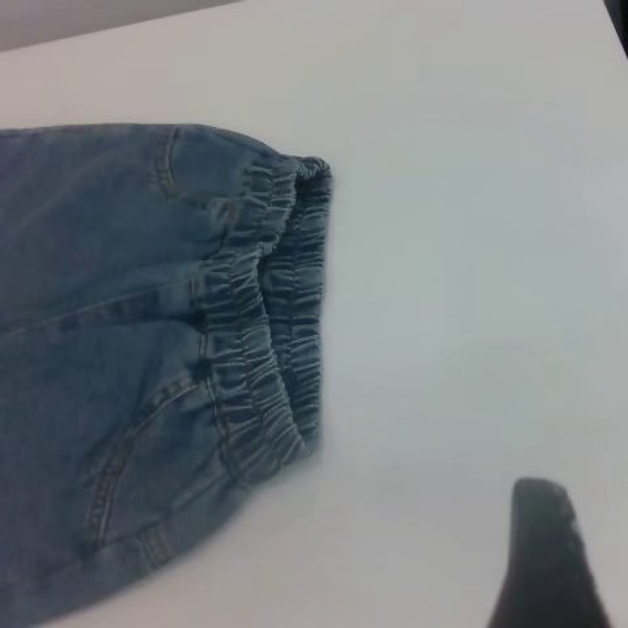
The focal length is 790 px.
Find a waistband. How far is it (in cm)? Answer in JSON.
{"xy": [268, 327], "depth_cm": 47.3}
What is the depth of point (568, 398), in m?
0.438
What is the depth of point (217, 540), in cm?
43.3
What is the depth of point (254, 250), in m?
0.505
